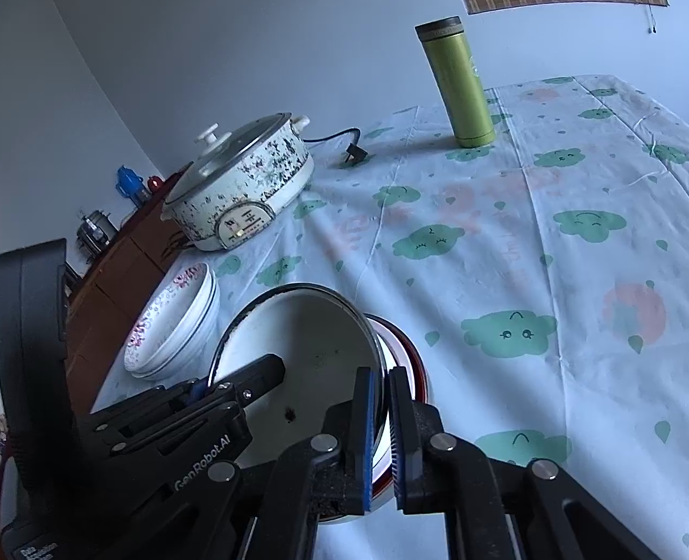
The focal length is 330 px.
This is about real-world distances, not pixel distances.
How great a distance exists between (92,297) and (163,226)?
72.7 cm

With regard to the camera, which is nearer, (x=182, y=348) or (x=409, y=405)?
(x=409, y=405)

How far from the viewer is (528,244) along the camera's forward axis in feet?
0.824

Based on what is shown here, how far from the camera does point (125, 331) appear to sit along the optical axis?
1.737 m

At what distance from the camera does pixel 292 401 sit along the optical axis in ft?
0.572

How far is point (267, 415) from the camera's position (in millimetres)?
178

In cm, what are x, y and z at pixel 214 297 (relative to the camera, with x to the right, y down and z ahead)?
(-15.6, 2.0, 37.5)

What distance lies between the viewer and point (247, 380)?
0.519 ft

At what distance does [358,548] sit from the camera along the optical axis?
0.496 ft

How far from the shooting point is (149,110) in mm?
2002

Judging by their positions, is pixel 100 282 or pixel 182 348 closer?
pixel 182 348

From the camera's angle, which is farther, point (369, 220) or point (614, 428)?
point (369, 220)

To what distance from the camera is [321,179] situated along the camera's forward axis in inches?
21.63

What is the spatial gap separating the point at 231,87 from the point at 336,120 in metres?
0.742

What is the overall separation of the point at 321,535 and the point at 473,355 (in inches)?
6.29

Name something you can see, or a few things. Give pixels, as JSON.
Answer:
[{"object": "red-sided bowl", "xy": [409, 368]}]

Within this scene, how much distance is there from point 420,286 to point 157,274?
7.150ft

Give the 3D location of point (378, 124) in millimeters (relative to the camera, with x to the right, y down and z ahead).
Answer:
(67, -333, 649)
